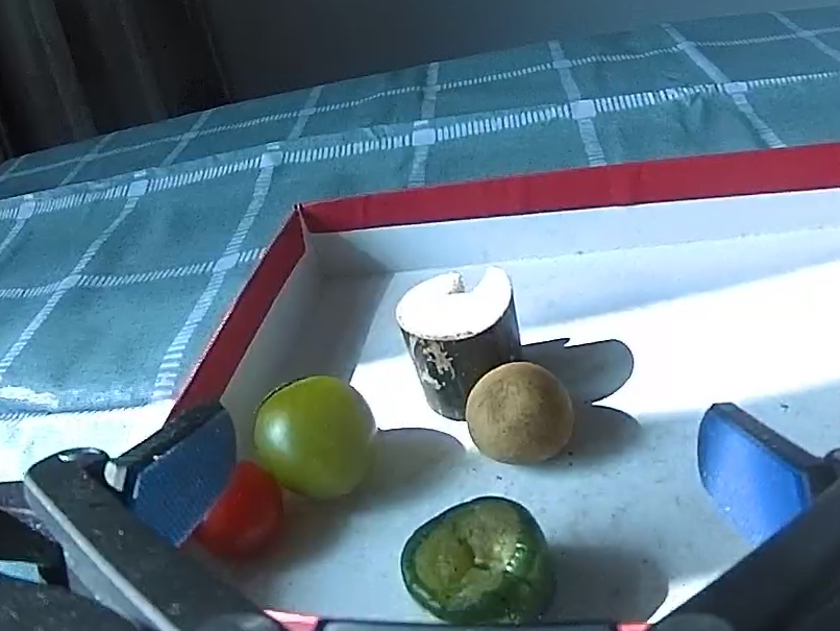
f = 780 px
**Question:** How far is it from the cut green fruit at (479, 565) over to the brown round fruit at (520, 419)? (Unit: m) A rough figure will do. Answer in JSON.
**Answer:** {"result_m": 0.05}

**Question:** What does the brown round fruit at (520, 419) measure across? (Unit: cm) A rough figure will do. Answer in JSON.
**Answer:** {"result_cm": 3}

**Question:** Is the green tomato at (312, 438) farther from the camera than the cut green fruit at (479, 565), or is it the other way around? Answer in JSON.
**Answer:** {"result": "green tomato"}

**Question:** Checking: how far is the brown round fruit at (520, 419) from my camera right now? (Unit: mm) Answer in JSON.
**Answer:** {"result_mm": 200}

